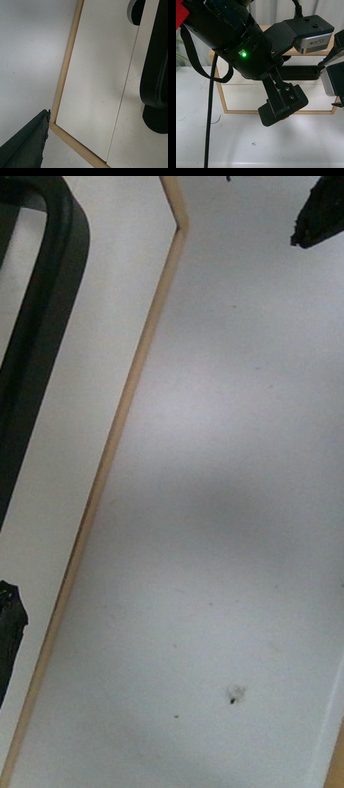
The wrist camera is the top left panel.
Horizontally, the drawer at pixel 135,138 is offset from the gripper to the right.
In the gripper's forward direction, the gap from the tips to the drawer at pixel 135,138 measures 1.4 cm.
